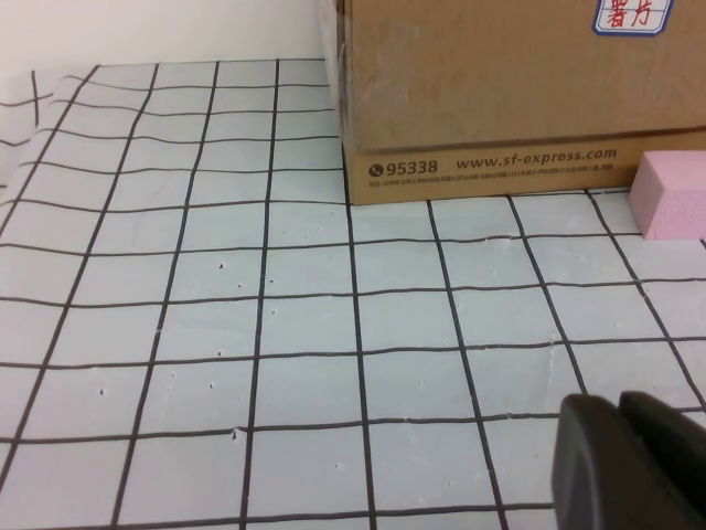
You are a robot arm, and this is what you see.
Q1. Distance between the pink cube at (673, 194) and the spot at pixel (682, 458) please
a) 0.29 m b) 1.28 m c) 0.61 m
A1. a) 0.29 m

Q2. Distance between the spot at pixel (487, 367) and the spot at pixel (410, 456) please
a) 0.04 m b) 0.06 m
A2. b) 0.06 m

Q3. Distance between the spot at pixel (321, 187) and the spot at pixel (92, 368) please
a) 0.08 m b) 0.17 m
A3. b) 0.17 m

